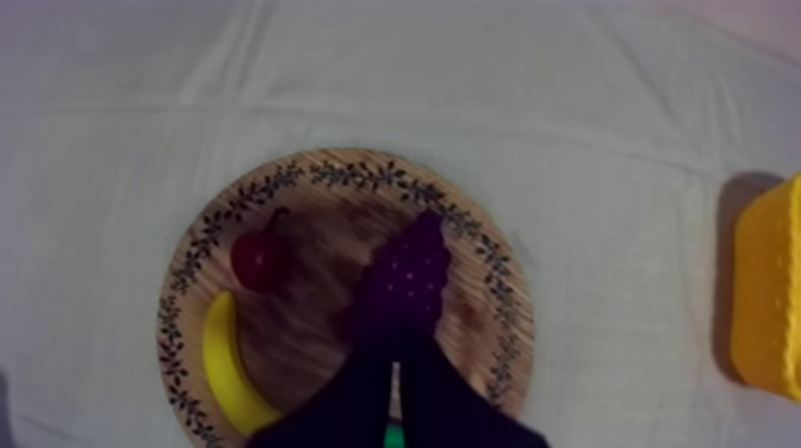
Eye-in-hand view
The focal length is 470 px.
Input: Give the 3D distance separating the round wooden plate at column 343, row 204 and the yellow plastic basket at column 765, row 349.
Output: It's about 37.9 cm.
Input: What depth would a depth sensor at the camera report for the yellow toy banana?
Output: Roughly 31.4 cm from the viewpoint.
